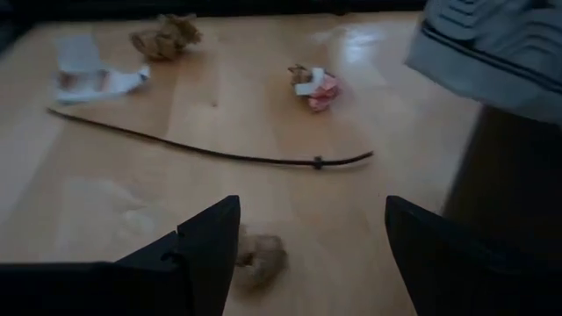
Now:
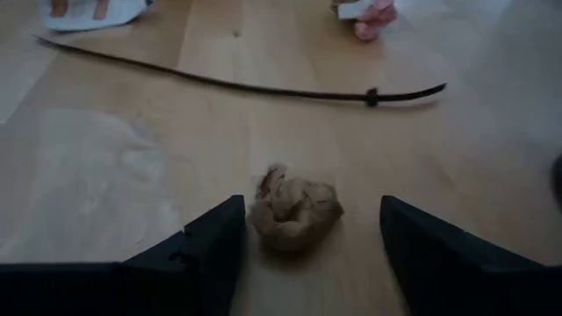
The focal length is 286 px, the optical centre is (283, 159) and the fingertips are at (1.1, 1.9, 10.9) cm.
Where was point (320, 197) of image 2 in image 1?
[267, 248]
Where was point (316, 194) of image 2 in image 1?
[265, 246]
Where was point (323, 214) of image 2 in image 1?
[271, 260]
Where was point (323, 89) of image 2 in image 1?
[282, 155]
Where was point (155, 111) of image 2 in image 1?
[148, 176]
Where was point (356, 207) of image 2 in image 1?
[299, 253]
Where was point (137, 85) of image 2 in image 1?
[133, 152]
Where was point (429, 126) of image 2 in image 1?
[360, 185]
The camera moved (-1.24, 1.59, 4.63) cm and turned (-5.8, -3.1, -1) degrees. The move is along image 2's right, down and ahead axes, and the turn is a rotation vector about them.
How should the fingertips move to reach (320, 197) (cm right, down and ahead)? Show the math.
Same point in image 1: (267, 248)
Lens distortion: small
Without the rotation = (267, 248) rotated by (5.8, 3.1, 1) degrees = (281, 217)
Parallax in x = 281 − 320 = -39 px
Pixels from centre = 281 − 283 = -2 px
Depth = (focal length × move right − pixels from centre × move ahead) ÷ parallax = (286 × (-1.24) − (-2) × 4.63) ÷ (-39) = (-354.64 − (-9.26)) ÷ (-39) = -345.38 ÷ (-39) = 8.9 cm
Right of the camera = (x − centre x) × depth ÷ focal length = (320 − 283) × 8.9 ÷ 286 = 1.2 cm
Down from the camera = (y − centre y) × depth ÷ focal length = (197 − 159) × 8.9 ÷ 286 = 1.2 cm
Offset = (right, down, depth) − fingertips = (1.2, 1.2, 8.9) − (1.1, 1.9, 10.9) = (0.1, -0.7, -2.0) cm
Would the fingertips close on that exact spot? maybe
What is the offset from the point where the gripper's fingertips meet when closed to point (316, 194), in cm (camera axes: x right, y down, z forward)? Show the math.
Same point in image 1: (265, 246)
Lens distortion: small
Without the rotation = (265, 246) rotated by (5.8, 3.1, 1) degrees = (280, 215)
Parallax in x = 280 − 316 = -36 px
Pixels from centre = 280 − 283 = -3 px
Depth = (focal length × move right − pixels from centre × move ahead) ÷ parallax = (286 × (-1.24) − (-3) × 4.63) ÷ (-36) = (-354.64 − (-13.89)) ÷ (-36) = -340.75 ÷ (-36) = 9.5 cm
Right of the camera = (x − centre x) × depth ÷ focal length = (316 − 283) × 9.5 ÷ 286 = 1.1 cm
Down from the camera = (y − centre y) × depth ÷ focal length = (194 − 159) × 9.5 ÷ 286 = 1.2 cm
Offset = (right, down, depth) − fingertips = (1.1, 1.2, 9.5) − (1.1, 1.9, 10.9) = (0.0, -0.7, -1.4) cm
Would the fingertips close on that exact spot? maybe
